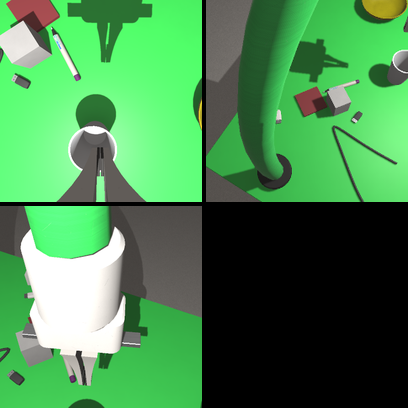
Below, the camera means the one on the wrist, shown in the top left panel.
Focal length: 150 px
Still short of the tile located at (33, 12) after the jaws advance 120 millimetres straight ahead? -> Yes
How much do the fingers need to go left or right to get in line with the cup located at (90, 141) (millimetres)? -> 21 millimetres to the left, more or less.
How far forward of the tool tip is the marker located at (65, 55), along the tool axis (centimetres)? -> Approximately 17.9 centimetres.
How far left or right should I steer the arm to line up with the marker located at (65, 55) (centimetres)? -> For the marker located at (65, 55): 6.8 centimetres to the left.
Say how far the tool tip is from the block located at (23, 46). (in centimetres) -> approx 22.1 centimetres
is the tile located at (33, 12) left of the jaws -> Yes
